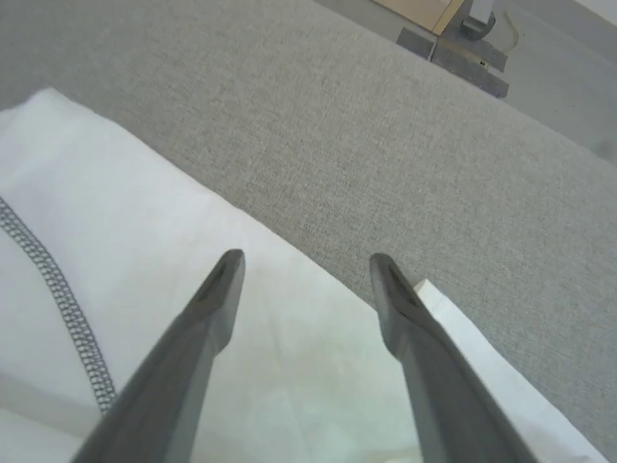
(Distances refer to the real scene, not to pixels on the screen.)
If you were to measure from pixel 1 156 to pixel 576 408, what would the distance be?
27.1 centimetres

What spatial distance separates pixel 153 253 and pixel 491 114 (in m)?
0.189

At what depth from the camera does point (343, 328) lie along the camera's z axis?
5.11 inches

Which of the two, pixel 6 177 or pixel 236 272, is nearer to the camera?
pixel 236 272

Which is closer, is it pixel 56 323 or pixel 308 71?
pixel 56 323

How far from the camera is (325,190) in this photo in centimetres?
14.4

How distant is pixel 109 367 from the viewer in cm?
11.0

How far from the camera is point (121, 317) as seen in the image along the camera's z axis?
0.114 metres

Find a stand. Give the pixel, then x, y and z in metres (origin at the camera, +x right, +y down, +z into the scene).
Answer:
[461, 44], at (0.316, -0.385, 0.654)

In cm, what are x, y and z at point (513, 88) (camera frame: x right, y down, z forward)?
(42.3, -29.6, 66.1)

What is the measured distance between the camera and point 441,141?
6.50 inches

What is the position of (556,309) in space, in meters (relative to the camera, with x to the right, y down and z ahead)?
(0.119, 0.038, 0.155)

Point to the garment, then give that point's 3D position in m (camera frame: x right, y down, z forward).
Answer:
(11, 269), at (-0.111, 0.014, 0.110)

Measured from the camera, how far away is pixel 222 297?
0.276ft

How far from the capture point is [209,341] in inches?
2.97

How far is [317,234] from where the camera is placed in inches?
5.41

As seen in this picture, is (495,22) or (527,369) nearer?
(527,369)

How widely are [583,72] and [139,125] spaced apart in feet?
3.076

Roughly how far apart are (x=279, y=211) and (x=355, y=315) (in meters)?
0.054
